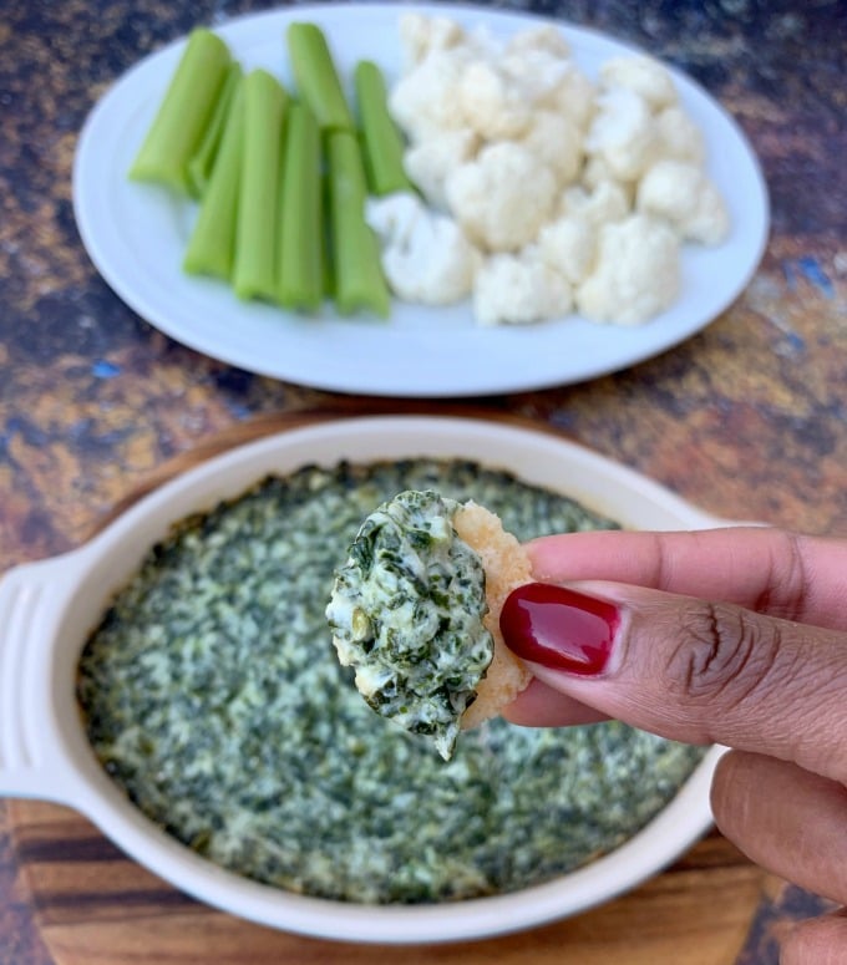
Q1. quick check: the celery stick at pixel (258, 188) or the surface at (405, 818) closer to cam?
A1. surface at (405, 818)

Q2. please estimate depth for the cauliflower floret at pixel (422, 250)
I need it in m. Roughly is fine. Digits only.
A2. 0.56

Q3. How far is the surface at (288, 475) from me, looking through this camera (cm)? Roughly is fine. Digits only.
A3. 49

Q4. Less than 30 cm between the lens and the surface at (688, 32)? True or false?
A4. false

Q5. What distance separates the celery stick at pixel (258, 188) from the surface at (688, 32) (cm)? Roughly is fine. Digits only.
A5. 28

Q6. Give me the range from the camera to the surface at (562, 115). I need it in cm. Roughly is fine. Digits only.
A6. 59

